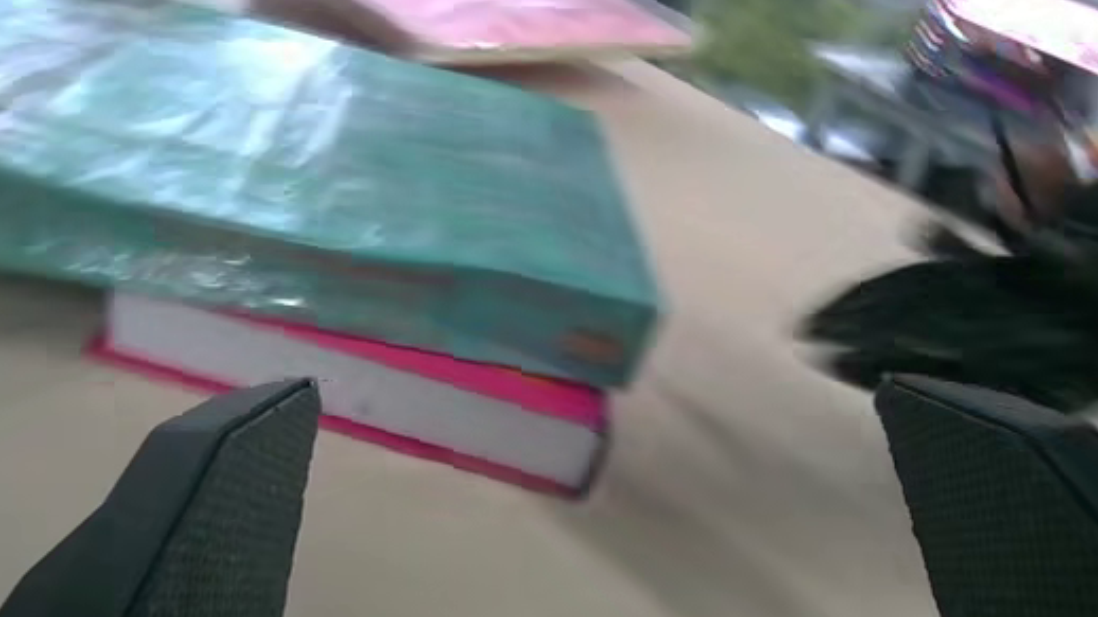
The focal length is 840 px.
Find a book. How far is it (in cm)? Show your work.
Position in the image: (528, 431)
Endpoints: (103, 336), (604, 447)
Size in pixels = √((604 − 103)² + (447 − 336)²) = 513 px
Actual size ≈ 14.5 cm
Distance from the camera = focal length × actual size / size in pixels = 840 × 14.5 / 513 = 23.7 cm
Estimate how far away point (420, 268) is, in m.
0.220
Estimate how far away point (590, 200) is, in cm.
28.4
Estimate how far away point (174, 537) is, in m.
0.064
